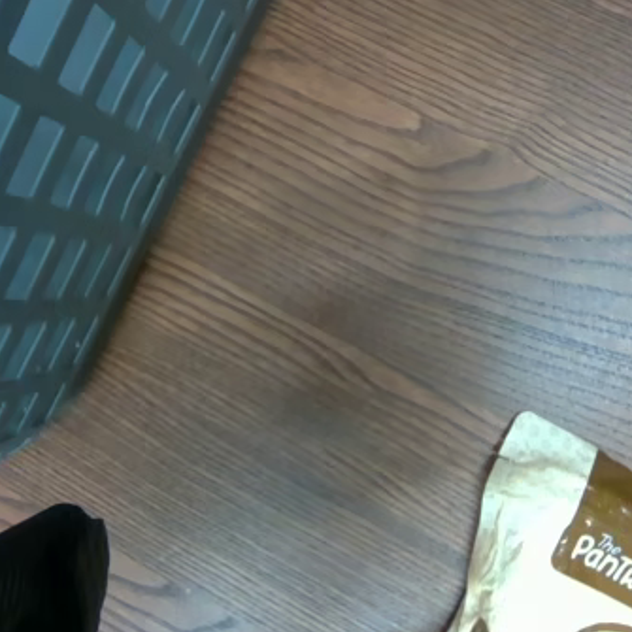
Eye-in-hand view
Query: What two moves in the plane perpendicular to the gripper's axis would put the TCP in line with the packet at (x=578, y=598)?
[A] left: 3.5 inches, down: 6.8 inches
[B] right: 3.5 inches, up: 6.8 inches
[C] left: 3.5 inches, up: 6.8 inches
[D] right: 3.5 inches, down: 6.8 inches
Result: D
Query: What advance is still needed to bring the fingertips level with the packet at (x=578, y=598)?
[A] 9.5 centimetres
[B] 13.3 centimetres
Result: B
